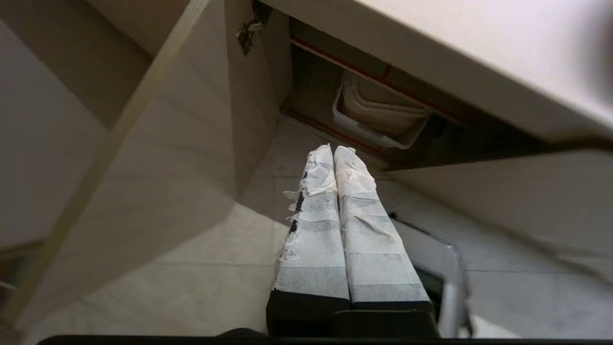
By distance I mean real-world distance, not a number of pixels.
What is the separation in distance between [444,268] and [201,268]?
2.711ft

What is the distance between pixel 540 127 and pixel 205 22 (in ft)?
1.184

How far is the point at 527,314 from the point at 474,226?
1.270 feet

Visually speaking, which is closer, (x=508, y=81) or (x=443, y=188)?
(x=508, y=81)

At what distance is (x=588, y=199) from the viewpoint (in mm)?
435

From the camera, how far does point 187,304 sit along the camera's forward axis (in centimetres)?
114.1

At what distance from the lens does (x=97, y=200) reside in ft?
0.971

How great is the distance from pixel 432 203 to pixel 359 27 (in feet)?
3.284

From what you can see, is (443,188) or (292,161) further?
(292,161)

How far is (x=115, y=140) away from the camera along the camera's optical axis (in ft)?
0.944

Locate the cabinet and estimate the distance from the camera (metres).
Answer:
(306,91), 1.060 metres

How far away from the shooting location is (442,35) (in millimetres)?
255

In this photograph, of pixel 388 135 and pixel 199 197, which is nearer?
pixel 199 197

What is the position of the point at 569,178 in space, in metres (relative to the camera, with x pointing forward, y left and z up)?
(0.400, -0.342, -0.003)

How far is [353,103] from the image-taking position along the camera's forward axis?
0.836 m

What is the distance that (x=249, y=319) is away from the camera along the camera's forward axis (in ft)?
3.750

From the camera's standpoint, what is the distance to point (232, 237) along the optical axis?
3.764ft

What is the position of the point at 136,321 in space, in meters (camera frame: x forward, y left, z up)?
(1.139, 0.628, -0.534)
